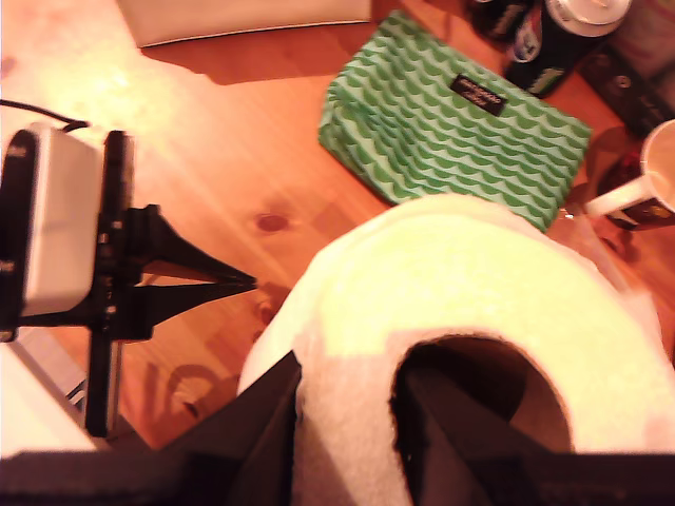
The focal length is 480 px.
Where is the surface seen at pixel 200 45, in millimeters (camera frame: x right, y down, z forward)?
(-139, -203, 465)

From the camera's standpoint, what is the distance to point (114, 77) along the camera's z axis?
0.455m

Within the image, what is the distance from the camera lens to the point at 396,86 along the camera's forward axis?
441mm

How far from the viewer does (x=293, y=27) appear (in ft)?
1.541

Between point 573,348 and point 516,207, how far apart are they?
32.3 cm

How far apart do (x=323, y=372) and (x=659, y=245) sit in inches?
18.49

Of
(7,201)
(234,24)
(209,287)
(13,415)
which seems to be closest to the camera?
(7,201)

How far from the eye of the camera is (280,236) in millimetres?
438

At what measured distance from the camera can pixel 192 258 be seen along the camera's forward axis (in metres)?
0.294

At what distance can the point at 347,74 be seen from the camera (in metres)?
0.426

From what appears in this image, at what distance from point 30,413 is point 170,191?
21.9cm

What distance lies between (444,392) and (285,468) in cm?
3.7

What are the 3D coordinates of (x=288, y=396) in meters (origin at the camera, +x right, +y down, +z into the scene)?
(-0.012, 0.029, 0.099)

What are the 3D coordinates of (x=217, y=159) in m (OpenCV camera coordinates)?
(-0.119, -0.090, 0.447)

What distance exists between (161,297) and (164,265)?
24 millimetres

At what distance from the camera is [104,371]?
0.264 metres

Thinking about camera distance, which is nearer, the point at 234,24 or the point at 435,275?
the point at 435,275

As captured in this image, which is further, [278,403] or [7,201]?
[7,201]

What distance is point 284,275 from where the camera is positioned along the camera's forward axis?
0.432 m

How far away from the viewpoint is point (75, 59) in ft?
1.498

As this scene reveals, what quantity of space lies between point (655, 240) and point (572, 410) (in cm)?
44.1

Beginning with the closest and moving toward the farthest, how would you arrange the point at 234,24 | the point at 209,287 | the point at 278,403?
the point at 278,403, the point at 209,287, the point at 234,24

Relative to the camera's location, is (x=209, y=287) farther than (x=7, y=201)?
Yes
